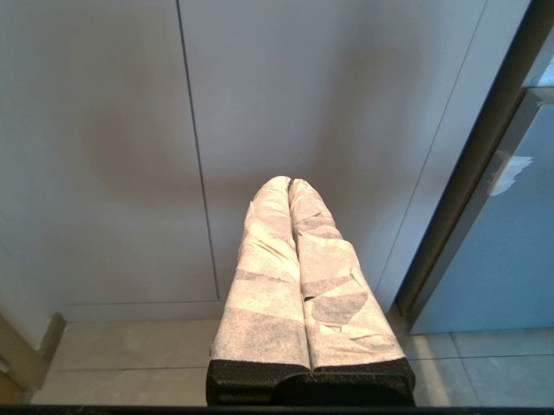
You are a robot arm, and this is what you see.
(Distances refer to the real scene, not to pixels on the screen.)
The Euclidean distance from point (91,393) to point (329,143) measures 34.9 inches.
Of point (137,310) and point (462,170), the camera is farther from point (137,310).
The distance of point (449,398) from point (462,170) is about 25.0 inches.
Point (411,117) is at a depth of 28.5 inches.
